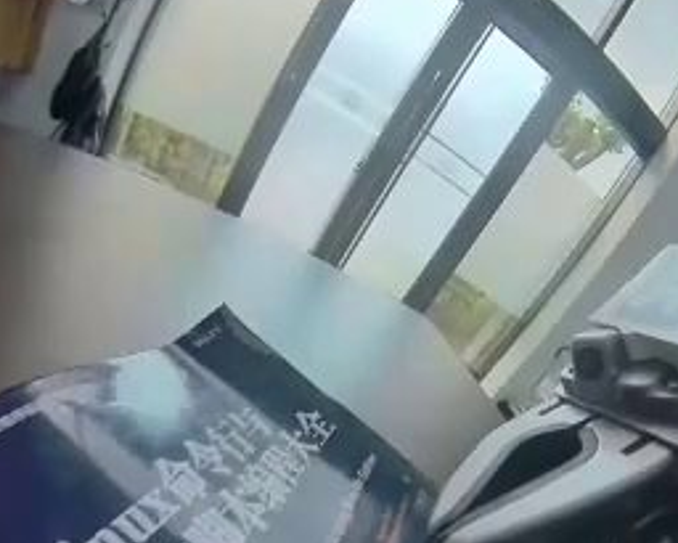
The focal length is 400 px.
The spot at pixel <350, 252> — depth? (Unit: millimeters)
It's 3042 mm away.
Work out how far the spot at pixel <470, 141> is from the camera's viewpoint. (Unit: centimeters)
Looks like 288.2 cm.
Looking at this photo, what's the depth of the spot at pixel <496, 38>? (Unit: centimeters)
Its depth is about 267.7 cm.
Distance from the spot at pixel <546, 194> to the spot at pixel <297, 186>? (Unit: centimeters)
Around 188.1 cm.
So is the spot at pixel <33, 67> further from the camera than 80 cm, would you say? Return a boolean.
True
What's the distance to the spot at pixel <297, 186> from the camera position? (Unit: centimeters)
Maybe 286.4 cm.
